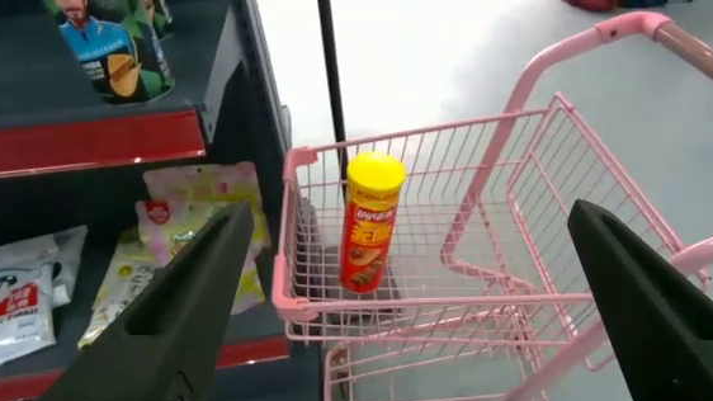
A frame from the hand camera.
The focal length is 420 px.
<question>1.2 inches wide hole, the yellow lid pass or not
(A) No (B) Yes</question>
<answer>(A)</answer>
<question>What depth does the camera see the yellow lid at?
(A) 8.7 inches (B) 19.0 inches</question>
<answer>(B)</answer>
